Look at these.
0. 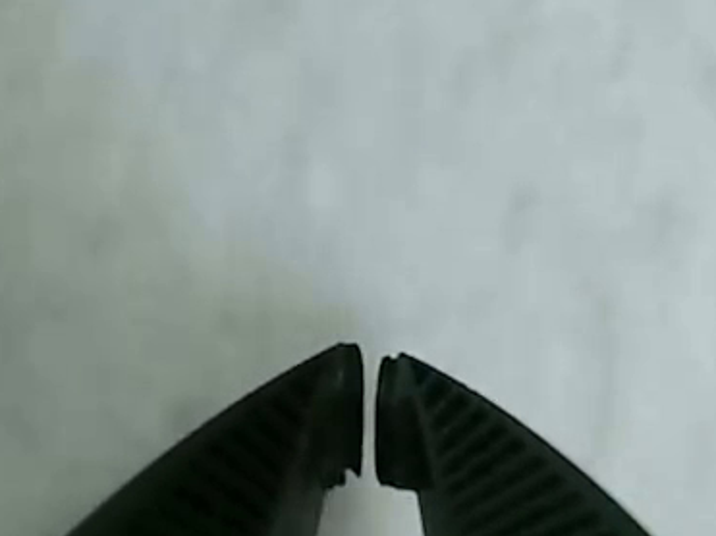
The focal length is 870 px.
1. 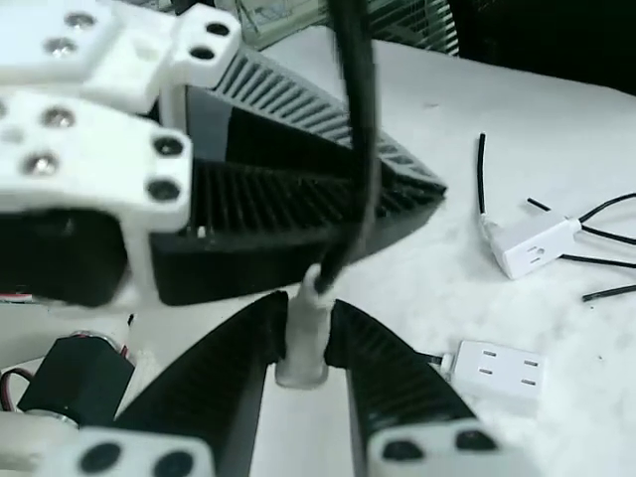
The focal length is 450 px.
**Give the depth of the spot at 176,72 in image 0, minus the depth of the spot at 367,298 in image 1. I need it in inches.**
-7.2 in

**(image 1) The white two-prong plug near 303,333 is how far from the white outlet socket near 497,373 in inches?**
7.4 in

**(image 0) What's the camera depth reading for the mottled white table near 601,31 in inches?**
5.6 in

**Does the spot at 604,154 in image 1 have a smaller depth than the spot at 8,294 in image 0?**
No

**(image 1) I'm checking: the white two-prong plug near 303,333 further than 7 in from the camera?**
No

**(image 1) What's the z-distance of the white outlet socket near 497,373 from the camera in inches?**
10.4 in

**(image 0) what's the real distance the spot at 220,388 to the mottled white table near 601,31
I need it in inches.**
3.4 in

